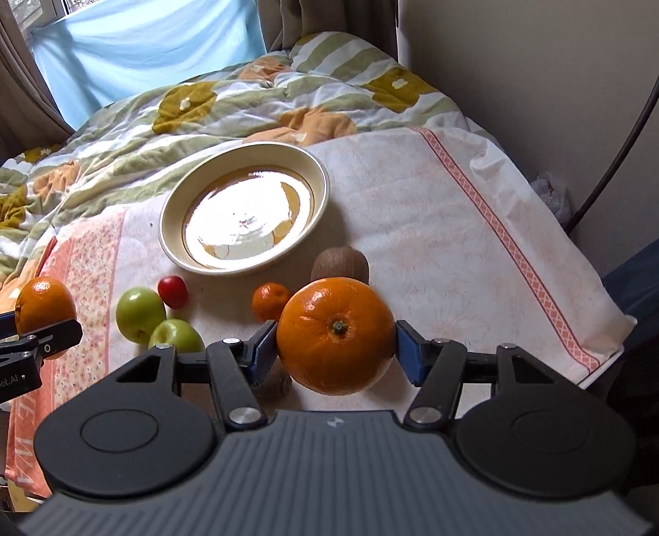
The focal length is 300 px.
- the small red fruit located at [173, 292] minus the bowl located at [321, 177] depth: -0.055 m
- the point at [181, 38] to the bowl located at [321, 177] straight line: 1.414 m
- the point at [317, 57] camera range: 0.989 m
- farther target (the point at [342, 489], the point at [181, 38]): The point at [181, 38]
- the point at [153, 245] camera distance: 0.344 m
